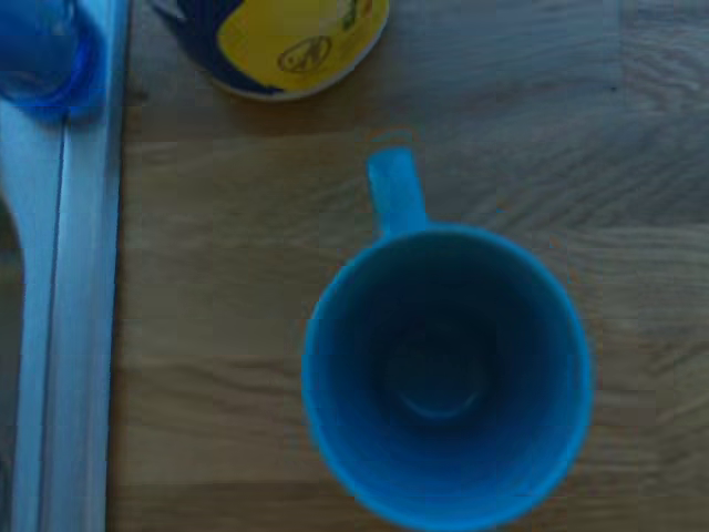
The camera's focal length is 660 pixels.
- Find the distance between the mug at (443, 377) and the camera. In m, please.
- About 0.294 metres.
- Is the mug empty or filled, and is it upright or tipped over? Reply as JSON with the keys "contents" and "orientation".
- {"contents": "empty", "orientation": "upright"}
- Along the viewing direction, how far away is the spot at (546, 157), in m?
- Looks like 0.308 metres.
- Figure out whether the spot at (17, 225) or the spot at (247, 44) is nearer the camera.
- The spot at (247, 44) is closer.
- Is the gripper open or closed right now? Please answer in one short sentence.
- I can't tell, because no part of the gripper is visible in the photo.
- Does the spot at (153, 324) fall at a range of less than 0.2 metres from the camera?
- no
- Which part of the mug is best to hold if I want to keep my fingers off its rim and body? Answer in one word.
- Handle
